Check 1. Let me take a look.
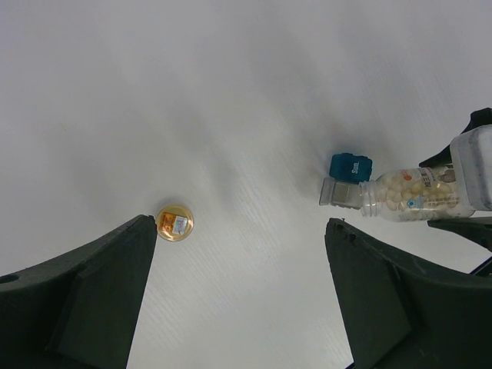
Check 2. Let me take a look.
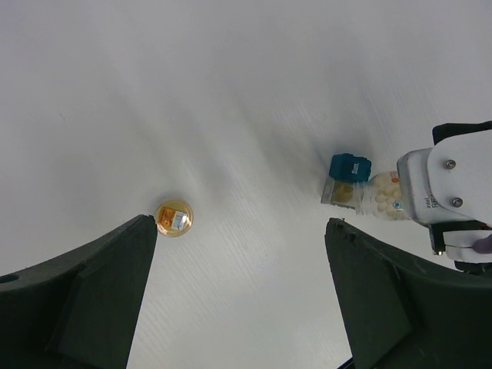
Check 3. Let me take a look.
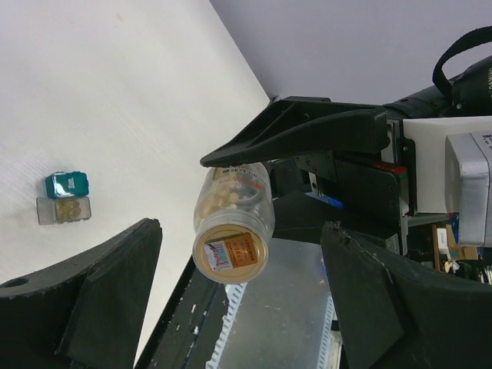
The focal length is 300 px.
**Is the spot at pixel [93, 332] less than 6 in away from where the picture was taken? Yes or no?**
Yes

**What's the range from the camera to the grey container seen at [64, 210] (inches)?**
Approximately 13.2 in

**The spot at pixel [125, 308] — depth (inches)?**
Approximately 3.9 in

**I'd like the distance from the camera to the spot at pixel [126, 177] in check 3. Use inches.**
Approximately 16.8 in

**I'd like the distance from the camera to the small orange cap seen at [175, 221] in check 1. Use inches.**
Approximately 12.1 in

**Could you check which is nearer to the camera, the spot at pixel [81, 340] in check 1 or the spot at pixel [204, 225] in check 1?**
The spot at pixel [81, 340] in check 1

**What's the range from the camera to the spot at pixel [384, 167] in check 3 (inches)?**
Approximately 7.0 in

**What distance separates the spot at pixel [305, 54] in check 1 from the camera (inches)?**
Approximately 12.8 in

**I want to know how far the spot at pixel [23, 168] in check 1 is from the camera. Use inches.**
Approximately 11.2 in

